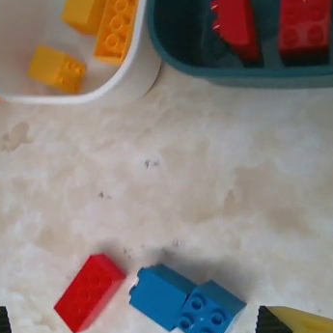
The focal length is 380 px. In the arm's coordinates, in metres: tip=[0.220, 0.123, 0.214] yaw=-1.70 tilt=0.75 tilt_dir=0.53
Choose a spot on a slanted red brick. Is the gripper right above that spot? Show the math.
Slanted red brick: at (89, 291)
Spot straight below the gripper: (274, 259)
Offset right in the image: about -0.145 m
Offset up in the image: about -0.030 m
Image right, in the arm's axes = (cos(yaw), sin(yaw)) = (cos(-1.70), sin(-1.70)) = (-0.129, -0.992)
Image up, in the arm's axes = (-sin(yaw), cos(yaw)) = (0.992, -0.129)
Move = offset right * image right + offset up * image up = -0.145 * (-0.129, -0.992) + (-0.030) * (0.992, -0.129) = (-0.011, 0.148) m
Target = tip + move = (0.220, 0.123) + (-0.011, 0.148) = (0.209, 0.271) m
Distance to move = sqrt((-0.011)^2 + 0.148^2) = 0.148 m
Lined up (within 0.02 m)? 0.148 >= 0.02, so no
